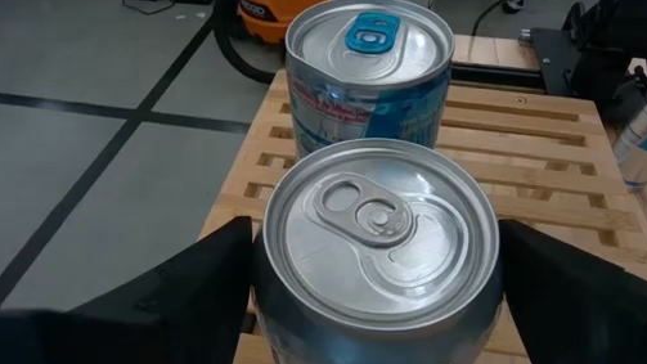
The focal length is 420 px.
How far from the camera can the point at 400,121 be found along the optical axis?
120 millimetres

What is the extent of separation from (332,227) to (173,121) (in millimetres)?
1971

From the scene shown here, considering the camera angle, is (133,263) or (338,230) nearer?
(338,230)

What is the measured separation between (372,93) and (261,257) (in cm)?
5.2

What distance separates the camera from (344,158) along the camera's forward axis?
10.9 cm

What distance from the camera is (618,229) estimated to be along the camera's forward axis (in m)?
0.232

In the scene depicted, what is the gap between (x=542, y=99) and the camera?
0.310 m

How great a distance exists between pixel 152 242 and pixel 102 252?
166mm

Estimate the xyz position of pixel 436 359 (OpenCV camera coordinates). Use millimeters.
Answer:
(24, 37, 86)

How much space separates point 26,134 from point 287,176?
222.7cm

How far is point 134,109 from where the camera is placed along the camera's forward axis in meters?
1.991

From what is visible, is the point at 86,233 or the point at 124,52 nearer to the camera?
the point at 86,233

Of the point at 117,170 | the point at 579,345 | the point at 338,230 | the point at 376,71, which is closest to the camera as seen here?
the point at 579,345

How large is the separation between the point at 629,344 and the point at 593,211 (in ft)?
0.697

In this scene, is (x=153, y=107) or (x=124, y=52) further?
(x=124, y=52)

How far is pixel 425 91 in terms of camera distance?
117mm

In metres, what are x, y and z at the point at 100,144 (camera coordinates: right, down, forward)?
(-0.953, -0.161, 1.833)

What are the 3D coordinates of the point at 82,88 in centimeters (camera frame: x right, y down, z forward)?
(-119.9, -47.1, 212.6)

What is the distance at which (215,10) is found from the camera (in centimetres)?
221.1

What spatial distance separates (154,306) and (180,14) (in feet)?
9.491

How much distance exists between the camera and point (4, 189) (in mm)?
1683

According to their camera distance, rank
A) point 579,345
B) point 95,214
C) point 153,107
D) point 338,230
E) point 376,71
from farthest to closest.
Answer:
point 153,107 > point 95,214 > point 376,71 > point 338,230 > point 579,345

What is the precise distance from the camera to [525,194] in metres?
0.257
